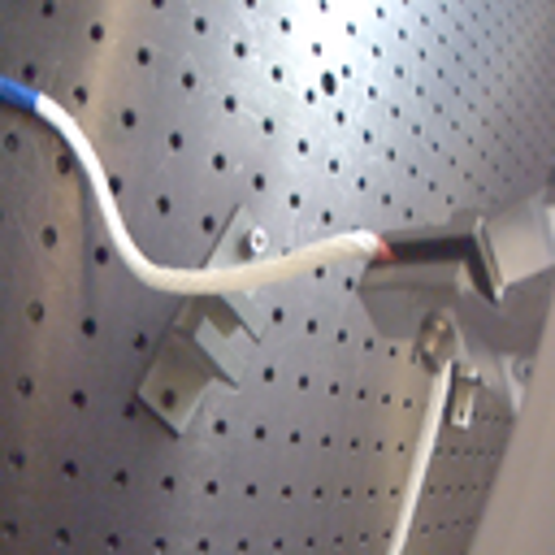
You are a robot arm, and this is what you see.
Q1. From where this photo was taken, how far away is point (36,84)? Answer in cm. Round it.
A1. about 17 centimeters

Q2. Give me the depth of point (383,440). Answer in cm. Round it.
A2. about 30 centimeters

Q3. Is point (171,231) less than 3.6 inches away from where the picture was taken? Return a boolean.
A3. false

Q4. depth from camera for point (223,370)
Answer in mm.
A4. about 196 millimeters

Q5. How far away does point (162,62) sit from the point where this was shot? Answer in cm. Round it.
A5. about 20 centimeters

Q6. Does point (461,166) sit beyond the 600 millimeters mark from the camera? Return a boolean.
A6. false

